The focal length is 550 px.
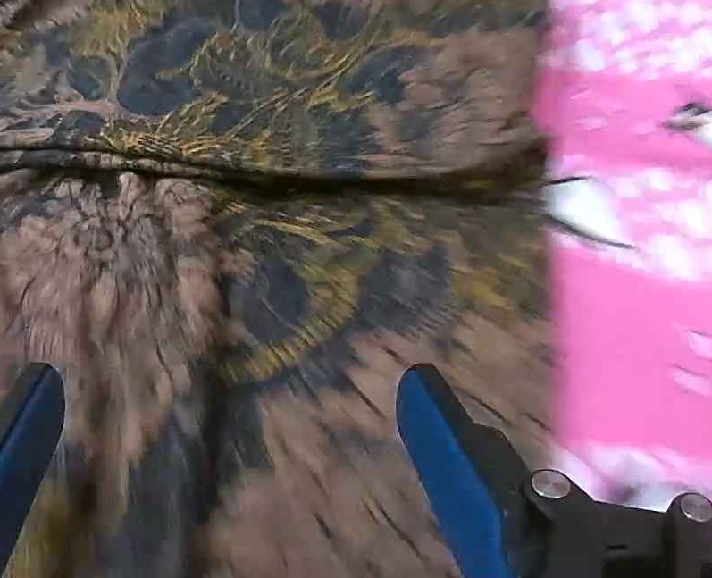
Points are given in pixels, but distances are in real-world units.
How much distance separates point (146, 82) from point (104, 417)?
180mm

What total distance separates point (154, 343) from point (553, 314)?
129 mm

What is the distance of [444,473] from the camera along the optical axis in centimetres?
9.3

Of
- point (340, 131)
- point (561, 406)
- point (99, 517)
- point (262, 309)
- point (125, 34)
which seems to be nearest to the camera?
point (99, 517)

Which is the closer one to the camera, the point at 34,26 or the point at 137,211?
the point at 137,211

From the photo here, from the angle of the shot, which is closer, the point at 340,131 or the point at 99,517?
the point at 99,517

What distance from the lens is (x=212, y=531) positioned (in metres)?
0.14

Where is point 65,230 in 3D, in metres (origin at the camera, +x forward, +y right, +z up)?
(0.209, -0.122, 0.023)

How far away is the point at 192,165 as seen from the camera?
22.0 cm

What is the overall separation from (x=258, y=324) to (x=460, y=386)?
71 millimetres

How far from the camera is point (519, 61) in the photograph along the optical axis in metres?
0.24

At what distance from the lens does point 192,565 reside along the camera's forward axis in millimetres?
128

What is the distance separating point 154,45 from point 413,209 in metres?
0.18

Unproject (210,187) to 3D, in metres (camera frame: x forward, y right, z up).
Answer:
(0.221, -0.060, 0.042)

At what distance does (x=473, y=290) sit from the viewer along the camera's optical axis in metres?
0.18

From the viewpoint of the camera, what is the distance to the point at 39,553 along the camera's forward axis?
0.12 meters

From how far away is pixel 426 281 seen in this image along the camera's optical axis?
0.603 feet

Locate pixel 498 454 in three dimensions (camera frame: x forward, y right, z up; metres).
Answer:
(0.090, 0.025, -0.028)

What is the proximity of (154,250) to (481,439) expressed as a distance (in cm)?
14.5

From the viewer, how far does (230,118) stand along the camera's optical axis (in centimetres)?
23.8

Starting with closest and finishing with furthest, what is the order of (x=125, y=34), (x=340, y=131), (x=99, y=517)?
(x=99, y=517) → (x=340, y=131) → (x=125, y=34)

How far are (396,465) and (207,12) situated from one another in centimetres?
26.4

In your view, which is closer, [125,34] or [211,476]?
[211,476]
